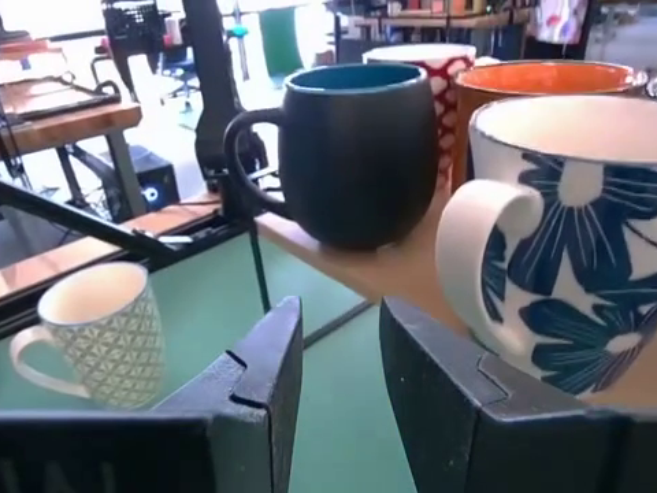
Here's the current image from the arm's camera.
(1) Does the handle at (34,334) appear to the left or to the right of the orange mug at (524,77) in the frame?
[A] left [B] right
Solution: [A] left
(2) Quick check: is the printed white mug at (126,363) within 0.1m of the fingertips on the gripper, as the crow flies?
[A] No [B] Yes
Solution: [A] No
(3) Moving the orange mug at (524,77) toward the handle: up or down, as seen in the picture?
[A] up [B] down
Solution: [B] down
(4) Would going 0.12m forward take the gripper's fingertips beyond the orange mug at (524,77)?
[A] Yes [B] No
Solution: [B] No
